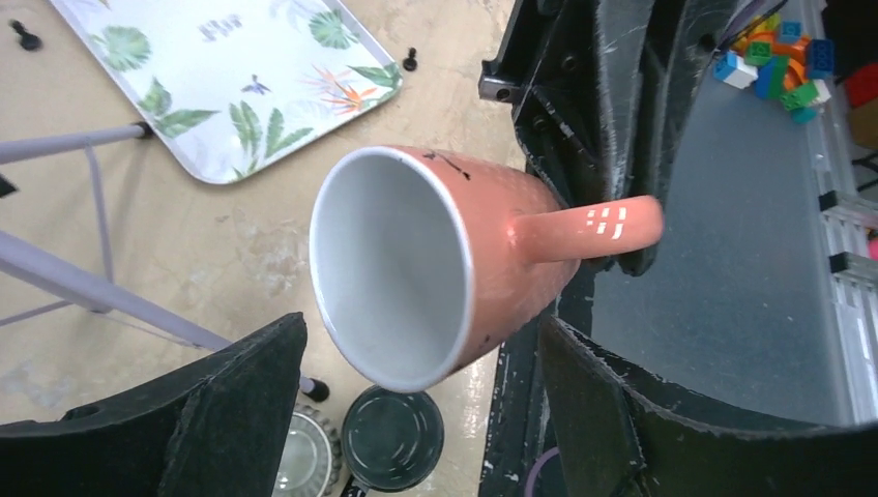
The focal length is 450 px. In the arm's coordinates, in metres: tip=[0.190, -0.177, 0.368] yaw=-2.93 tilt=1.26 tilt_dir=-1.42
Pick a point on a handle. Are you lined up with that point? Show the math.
Handle: pixel (601, 227)
Spot straight below the gripper: (418, 330)
Gap right in the image ~ 0.041 m
Gap up in the image ~ 0.017 m
Image right, in the arm's axes = (cos(yaw), sin(yaw)) = (cos(-2.93), sin(-2.93)) = (-0.978, -0.210)
Image up, in the arm's axes = (-sin(yaw), cos(yaw)) = (0.210, -0.978)
Move = gap right * image right + gap up * image up = 0.041 * (-0.978, -0.210) + 0.017 * (0.210, -0.978) = (-0.037, -0.025) m
New position = tip + move = (0.190, -0.177) + (-0.037, -0.025) = (0.153, -0.202) m
Distance to move = sqrt((-0.037)**2 + (-0.025)**2) = 0.045 m
Lined up (within 0.02 m)? 0.045 >= 0.02, so no
